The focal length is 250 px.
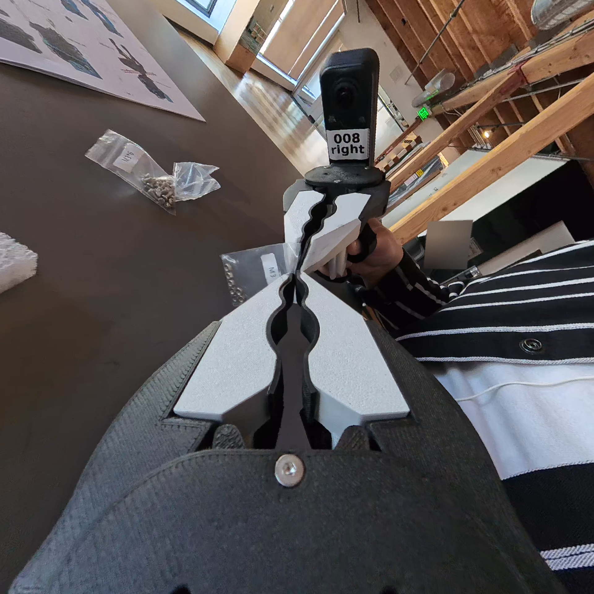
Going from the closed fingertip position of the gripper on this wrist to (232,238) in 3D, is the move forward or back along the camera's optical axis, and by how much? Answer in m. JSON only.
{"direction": "forward", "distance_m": 0.080}

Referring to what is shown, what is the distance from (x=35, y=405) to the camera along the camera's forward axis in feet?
0.304

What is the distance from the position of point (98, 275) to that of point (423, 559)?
0.165 m

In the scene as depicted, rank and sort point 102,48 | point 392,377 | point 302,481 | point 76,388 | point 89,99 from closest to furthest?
point 302,481, point 392,377, point 76,388, point 89,99, point 102,48

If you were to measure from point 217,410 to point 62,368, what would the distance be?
85 millimetres

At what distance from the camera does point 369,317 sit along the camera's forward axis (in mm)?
350

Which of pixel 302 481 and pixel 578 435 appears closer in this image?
pixel 302 481

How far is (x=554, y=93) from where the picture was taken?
3240mm

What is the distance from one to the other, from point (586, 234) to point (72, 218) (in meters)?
6.041

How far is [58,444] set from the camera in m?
0.092

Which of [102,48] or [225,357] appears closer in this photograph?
[225,357]

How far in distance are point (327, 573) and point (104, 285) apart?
15.0 centimetres

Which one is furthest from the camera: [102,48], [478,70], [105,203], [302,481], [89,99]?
[478,70]

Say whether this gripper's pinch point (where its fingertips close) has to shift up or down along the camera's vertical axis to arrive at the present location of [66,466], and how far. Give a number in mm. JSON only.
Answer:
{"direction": "down", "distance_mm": 76}

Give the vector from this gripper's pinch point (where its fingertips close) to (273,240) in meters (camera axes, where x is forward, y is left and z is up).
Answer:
(0.131, 0.026, 0.050)

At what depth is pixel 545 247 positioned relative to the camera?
161.61 inches

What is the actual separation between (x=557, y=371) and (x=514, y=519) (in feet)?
0.541

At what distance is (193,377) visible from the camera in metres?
0.074

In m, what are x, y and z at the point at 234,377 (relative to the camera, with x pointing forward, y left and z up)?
(0.074, 0.018, -0.024)

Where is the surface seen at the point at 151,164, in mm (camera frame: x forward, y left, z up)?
(188, 110, 100)

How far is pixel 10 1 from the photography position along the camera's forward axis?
0.630 ft

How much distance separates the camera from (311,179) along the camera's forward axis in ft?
0.751

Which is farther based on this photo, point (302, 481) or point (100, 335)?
point (100, 335)

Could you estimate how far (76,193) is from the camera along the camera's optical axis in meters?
0.148

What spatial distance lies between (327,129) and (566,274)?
0.245m

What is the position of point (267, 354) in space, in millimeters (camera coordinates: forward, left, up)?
(82, 10, -19)

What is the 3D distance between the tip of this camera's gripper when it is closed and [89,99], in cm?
22.2
